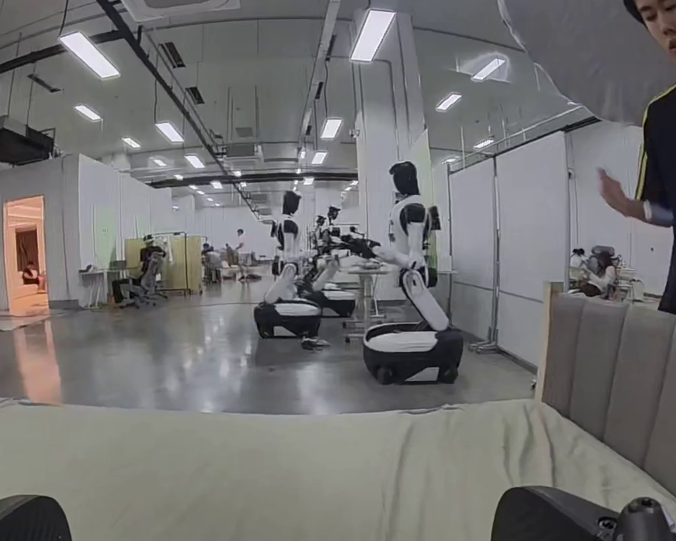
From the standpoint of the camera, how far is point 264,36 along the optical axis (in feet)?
19.943

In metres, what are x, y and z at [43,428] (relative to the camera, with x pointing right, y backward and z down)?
(-0.805, -0.754, 0.422)

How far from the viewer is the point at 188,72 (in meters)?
6.936

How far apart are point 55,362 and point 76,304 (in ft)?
12.421

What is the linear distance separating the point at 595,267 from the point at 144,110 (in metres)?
8.984

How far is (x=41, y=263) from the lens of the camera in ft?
19.650

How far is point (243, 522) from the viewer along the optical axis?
1.727 ft

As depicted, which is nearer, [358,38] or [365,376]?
[365,376]

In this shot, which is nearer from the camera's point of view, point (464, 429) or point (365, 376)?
point (464, 429)

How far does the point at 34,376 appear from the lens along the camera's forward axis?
2.429 meters

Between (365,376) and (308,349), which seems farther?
(308,349)

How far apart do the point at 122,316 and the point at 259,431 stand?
551.3 centimetres

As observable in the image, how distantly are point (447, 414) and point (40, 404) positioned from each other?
1.295 meters

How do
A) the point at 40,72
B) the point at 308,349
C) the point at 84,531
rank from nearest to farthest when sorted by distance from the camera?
the point at 84,531 → the point at 308,349 → the point at 40,72

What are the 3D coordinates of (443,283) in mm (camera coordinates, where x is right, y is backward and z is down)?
(1289, -4533, 132)

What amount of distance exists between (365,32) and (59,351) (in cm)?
496.0

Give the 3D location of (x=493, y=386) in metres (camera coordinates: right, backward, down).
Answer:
(1.121, -2.460, 0.782)

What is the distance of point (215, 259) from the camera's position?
751.5 cm

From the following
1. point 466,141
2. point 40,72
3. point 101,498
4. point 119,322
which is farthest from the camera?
point 466,141

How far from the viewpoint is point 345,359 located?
3.188 meters

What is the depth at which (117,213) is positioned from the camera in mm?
7266

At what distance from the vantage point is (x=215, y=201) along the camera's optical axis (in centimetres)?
769.2

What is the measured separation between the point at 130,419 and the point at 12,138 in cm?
668.1
